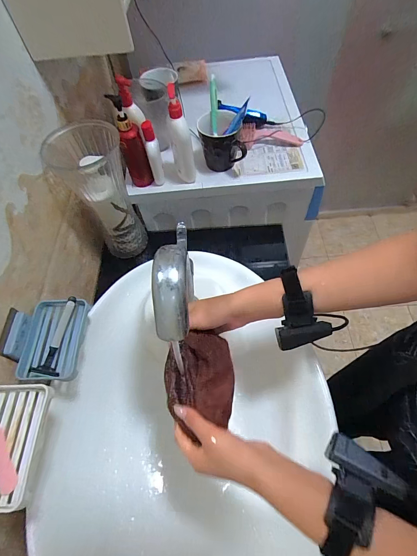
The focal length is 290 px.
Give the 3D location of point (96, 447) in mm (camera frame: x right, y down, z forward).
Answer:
(-185, 281, 487)

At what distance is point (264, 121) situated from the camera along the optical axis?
773 mm

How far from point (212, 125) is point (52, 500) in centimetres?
75.2

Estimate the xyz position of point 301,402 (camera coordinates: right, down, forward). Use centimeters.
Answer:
(15.0, 20.0, 47.5)

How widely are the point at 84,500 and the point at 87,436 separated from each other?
8.6 cm

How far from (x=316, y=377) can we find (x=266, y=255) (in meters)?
0.359

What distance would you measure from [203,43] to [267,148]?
563mm

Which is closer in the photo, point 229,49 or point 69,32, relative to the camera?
point 69,32

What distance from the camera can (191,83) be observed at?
901 mm

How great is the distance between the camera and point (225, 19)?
0.881 m

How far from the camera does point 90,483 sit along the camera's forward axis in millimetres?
457

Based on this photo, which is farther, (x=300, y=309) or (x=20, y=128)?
(x=20, y=128)

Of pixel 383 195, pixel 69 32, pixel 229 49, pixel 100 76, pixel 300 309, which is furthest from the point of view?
pixel 383 195

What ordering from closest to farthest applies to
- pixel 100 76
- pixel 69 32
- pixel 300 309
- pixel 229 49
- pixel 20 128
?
pixel 300 309
pixel 20 128
pixel 69 32
pixel 100 76
pixel 229 49

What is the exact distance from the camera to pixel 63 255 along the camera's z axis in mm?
595

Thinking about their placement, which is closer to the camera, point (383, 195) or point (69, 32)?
point (69, 32)

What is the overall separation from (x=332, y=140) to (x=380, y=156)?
0.302 m

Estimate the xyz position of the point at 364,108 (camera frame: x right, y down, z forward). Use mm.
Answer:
(661, -718, 1244)

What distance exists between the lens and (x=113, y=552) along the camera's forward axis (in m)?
0.410

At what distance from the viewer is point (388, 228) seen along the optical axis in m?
1.538

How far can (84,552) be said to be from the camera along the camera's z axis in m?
0.398

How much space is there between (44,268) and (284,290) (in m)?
0.417

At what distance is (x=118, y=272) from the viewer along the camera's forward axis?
78.2 cm
